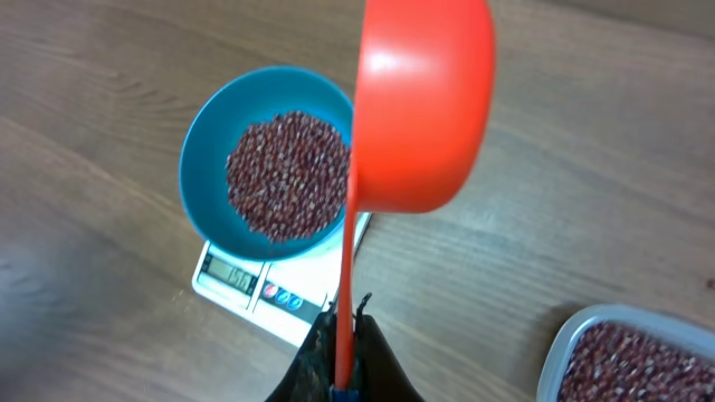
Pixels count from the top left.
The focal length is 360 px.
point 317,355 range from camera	2.7 inches
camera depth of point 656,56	13.8 inches
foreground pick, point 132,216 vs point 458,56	point 458,56
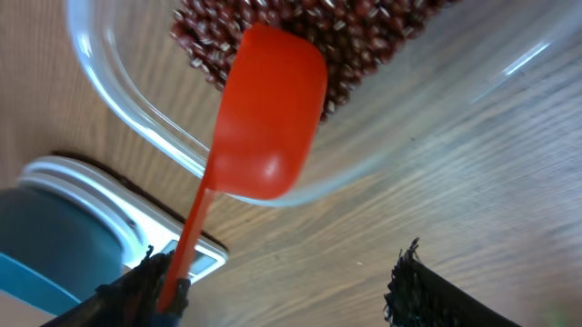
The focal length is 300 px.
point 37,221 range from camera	9.4 inches
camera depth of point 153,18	6.9 inches
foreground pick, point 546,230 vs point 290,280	point 546,230
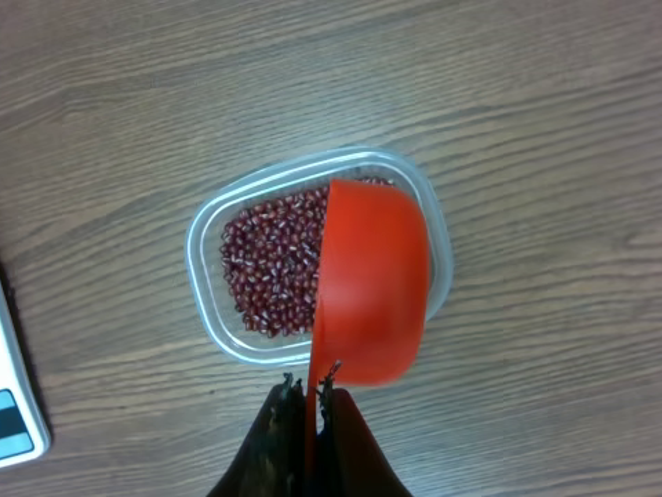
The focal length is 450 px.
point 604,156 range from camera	12.8 inches
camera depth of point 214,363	13.9 inches
